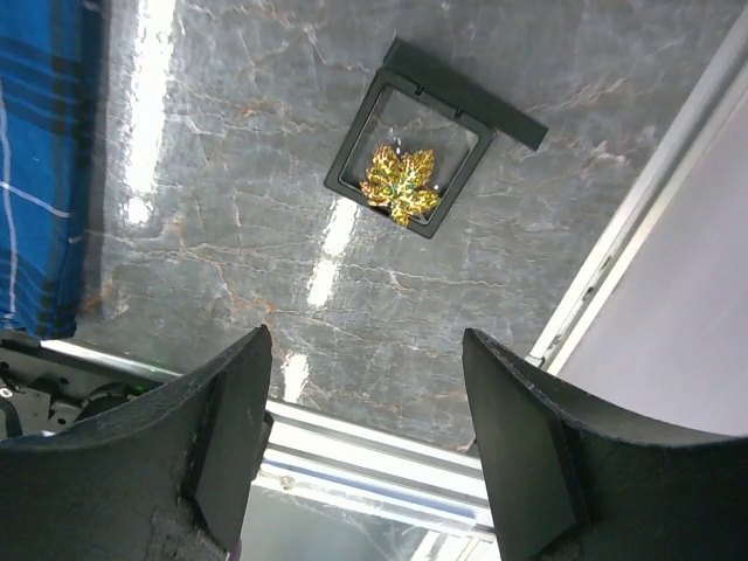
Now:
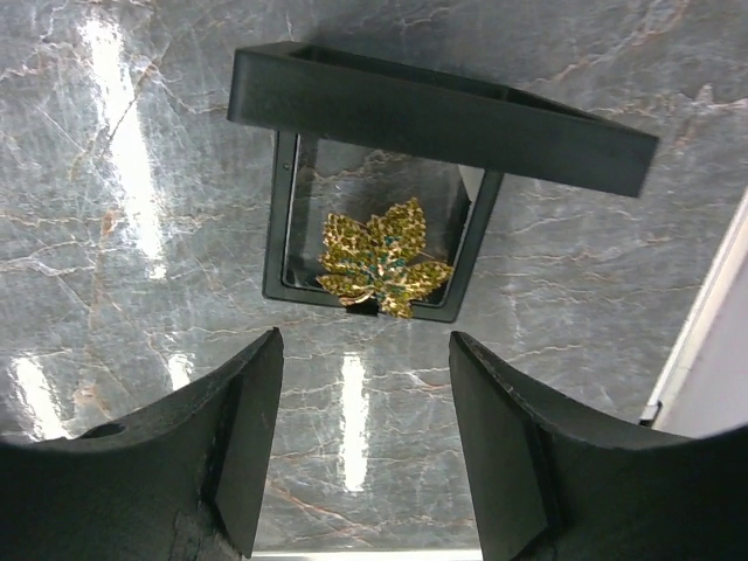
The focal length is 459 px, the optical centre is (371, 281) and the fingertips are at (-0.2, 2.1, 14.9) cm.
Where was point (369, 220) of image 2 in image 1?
[403, 154]
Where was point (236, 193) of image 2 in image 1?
[329, 118]
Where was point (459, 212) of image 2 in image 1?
[453, 170]
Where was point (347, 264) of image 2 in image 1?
[381, 178]
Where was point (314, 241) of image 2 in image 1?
[363, 162]
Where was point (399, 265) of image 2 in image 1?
[410, 188]
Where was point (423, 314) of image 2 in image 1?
[413, 227]
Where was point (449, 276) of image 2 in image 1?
[436, 205]
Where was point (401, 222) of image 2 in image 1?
[420, 161]
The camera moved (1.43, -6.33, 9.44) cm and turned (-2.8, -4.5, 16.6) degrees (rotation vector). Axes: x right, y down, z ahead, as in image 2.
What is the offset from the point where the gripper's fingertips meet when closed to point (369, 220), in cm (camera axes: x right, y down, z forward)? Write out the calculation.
Same point in image 1: (403, 154)
Lens distortion: small
With the camera's turn undone = (403, 154) rotated by (2.8, 4.5, -16.6) degrees = (398, 120)
Shift in y = 120 - 220 = -100 px
Pixels from centre = 120 - 281 = -161 px
Depth = (focal length * move down - pixels from centre * move ahead) / shift = (459 * (-6.33) - (-161) * 9.44) / (-100) = (-2905.47 - (-1519.84)) / (-100) = -1385.63 / (-100) = 13.9 cm
Right of the camera = (x - centre x) * depth / focal length = (369 - 371) * 13.9 / 459 = -0.1 cm
Down from the camera = (y - centre y) * depth / focal length = (220 - 281) * 13.9 / 459 = -1.8 cm
Offset = (right, down, depth) - fingertips = (-0.1, -1.8, 13.9) - (-0.2, 2.1, 14.9) = (0.1, -3.9, -1.0) cm
Would closing now pinch that exact spot? no
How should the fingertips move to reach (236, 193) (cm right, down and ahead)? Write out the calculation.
Same point in image 1: (329, 118)
Lens distortion: small
With the camera's turn undone = (329, 118) rotated by (2.8, 4.5, -16.6) degrees = (316, 108)
Shift in y = 108 - 193 = -85 px
Pixels from centre = 108 - 281 = -173 px
Depth = (focal length * move down - pixels from centre * move ahead) / shift = (459 * (-6.33) - (-173) * 9.44) / (-85) = (-2905.47 - (-1633.12)) / (-85) = -1272.35 / (-85) = 15.0 cm
Right of the camera = (x - centre x) * depth / focal length = (236 - 371) * 15.0 / 459 = -4.4 cm
Down from the camera = (y - centre y) * depth / focal length = (193 - 281) * 15.0 / 459 = -2.9 cm
Offset = (right, down, depth) - fingertips = (-4.4, -2.9, 15.0) - (-0.2, 2.1, 14.9) = (-4.2, -5.0, 0.1) cm
Would closing now pinch that exact spot? no
